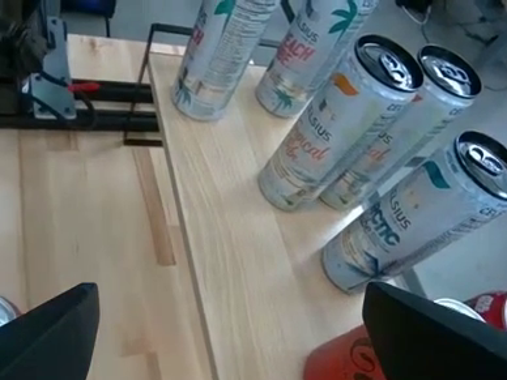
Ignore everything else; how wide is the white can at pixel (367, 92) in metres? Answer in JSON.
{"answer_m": 0.051}

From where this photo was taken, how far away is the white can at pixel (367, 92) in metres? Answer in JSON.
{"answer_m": 0.278}

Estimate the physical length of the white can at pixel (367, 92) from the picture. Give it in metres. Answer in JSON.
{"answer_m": 0.157}

